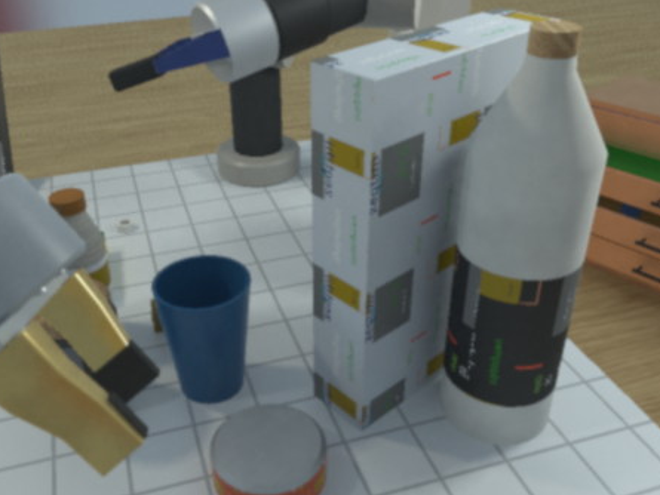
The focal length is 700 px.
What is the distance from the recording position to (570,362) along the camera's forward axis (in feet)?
2.09

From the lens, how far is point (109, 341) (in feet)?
1.01

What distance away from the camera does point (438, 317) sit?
0.58 meters

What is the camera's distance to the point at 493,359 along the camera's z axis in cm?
51.4

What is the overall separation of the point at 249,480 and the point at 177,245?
1.270 ft

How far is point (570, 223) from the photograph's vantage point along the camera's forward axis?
45.4cm

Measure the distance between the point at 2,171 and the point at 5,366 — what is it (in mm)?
738

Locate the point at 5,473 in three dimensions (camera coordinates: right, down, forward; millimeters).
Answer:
(-247, 172, 521)

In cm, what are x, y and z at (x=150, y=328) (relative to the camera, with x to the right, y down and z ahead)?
(-17.5, 7.9, 67.3)

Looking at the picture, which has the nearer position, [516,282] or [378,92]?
[378,92]

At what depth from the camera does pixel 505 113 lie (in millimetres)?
445

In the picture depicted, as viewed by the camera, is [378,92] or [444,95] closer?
[378,92]

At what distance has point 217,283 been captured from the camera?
59.6 centimetres

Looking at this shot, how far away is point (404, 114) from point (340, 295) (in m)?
0.14

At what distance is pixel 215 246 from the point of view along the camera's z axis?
803mm

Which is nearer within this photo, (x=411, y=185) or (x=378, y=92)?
(x=378, y=92)

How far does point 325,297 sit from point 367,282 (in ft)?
0.18
